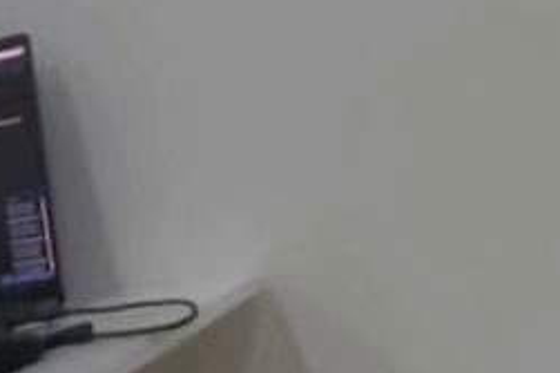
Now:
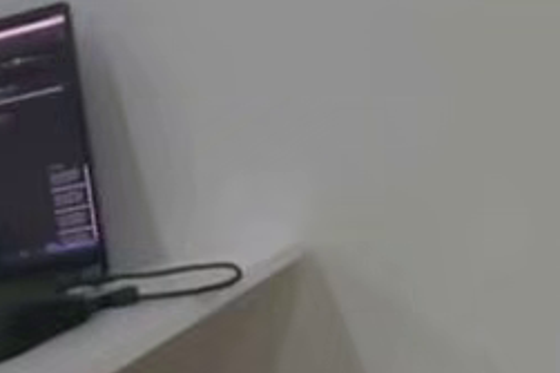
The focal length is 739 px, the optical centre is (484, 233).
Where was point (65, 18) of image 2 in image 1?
[25, 50]
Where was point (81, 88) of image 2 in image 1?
[39, 119]
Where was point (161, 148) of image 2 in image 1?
[120, 180]
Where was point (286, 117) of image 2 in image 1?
[247, 152]
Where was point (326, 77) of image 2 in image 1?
[288, 113]
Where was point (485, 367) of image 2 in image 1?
out of view
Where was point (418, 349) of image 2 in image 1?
out of view
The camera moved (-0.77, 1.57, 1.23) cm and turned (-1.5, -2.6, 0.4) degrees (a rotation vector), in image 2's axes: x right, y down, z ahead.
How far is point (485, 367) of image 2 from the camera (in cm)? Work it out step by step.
Match in image 1: out of view, so can't triangulate
Estimated depth ≈ 68.4 cm
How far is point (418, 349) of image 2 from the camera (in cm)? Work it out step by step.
Match in image 1: out of view, so can't triangulate
Estimated depth ≈ 69.5 cm
